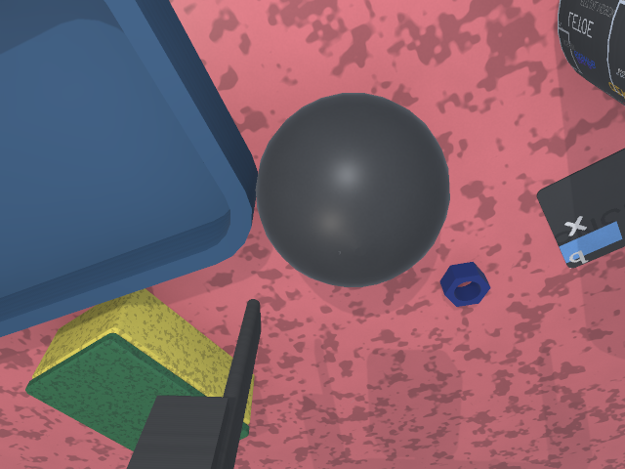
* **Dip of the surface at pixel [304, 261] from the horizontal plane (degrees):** 36
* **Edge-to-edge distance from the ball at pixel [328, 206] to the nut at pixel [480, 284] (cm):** 5
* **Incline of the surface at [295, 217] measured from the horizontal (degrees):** 37
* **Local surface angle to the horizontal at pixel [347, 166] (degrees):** 47
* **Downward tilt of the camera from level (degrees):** 53
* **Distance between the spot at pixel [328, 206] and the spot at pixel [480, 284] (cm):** 12
